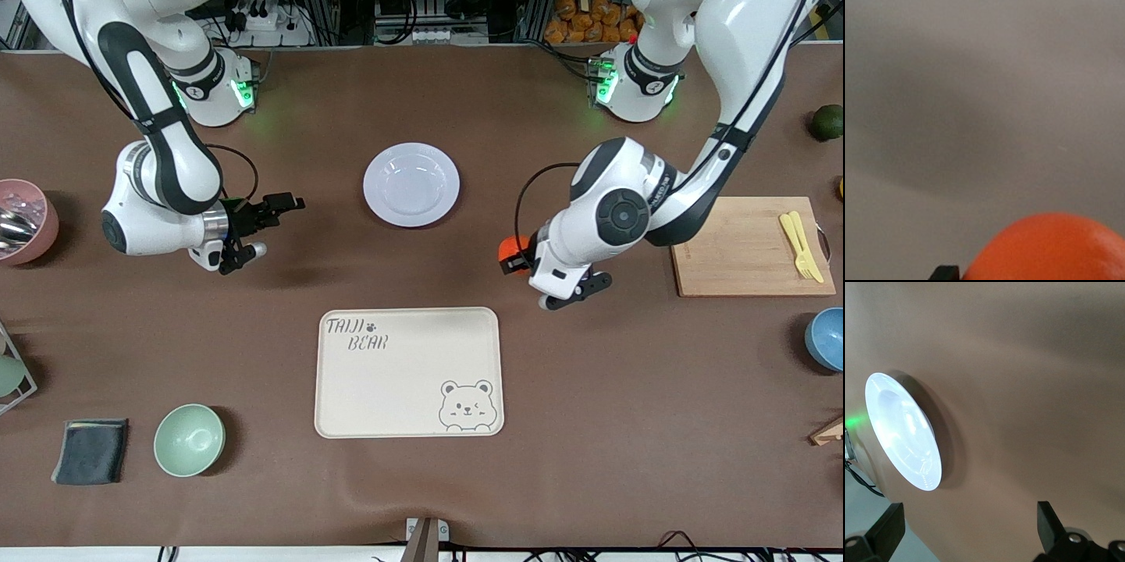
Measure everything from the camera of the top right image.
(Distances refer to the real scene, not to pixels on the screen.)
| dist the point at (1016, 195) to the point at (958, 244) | 2.2 inches |
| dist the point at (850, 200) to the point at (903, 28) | 4.8 inches |
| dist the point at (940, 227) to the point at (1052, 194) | 3.1 inches |
